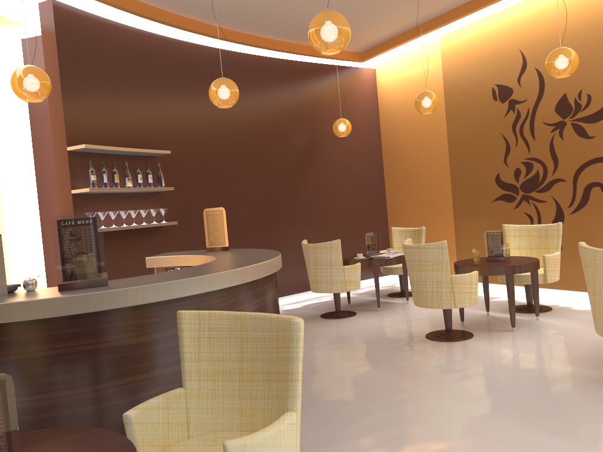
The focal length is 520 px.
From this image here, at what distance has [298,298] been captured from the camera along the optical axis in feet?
27.4

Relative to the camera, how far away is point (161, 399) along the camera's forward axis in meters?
2.26

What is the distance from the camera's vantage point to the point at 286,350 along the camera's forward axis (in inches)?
84.7

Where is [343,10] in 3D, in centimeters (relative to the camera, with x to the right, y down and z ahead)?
(56, -286, 691)

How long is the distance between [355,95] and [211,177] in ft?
10.7

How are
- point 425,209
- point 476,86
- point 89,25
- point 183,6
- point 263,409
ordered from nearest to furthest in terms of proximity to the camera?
point 263,409
point 89,25
point 183,6
point 476,86
point 425,209

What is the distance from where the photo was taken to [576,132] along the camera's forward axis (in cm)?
637

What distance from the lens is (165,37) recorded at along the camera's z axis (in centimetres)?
672

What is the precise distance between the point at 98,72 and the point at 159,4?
1.15m

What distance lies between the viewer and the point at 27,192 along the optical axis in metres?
5.83

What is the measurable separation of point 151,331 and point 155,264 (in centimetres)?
217

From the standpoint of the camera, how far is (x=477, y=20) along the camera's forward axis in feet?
24.3

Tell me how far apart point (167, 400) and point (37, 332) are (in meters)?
0.87

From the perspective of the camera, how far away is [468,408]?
352 cm

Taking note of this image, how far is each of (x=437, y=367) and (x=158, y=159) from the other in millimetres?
4152

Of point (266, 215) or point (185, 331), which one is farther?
point (266, 215)

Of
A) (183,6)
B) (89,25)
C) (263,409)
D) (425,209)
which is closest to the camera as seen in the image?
(263,409)

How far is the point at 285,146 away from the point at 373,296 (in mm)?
2695

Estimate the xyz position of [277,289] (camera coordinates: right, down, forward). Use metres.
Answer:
(-0.19, 0.49, 4.02)

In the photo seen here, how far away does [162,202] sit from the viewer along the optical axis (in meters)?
6.56

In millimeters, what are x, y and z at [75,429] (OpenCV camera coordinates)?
(-857, 770, 1978)

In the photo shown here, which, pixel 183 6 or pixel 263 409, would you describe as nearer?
pixel 263 409

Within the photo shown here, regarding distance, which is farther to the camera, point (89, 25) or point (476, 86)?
point (476, 86)
